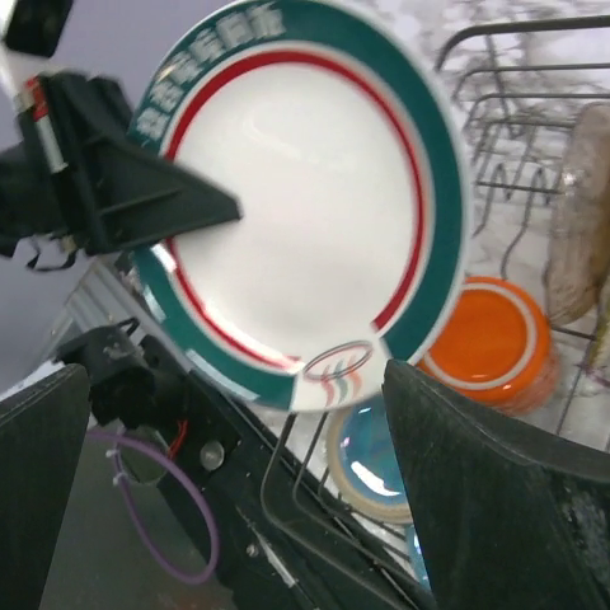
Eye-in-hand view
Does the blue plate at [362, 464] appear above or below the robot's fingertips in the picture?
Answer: Below
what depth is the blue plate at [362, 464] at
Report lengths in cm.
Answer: ~29.7 centimeters
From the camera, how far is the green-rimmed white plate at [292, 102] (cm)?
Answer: ~23.9 centimeters
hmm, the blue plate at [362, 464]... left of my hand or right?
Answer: Right
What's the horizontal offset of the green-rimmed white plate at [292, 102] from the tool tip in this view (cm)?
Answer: 2.5 centimeters to the right
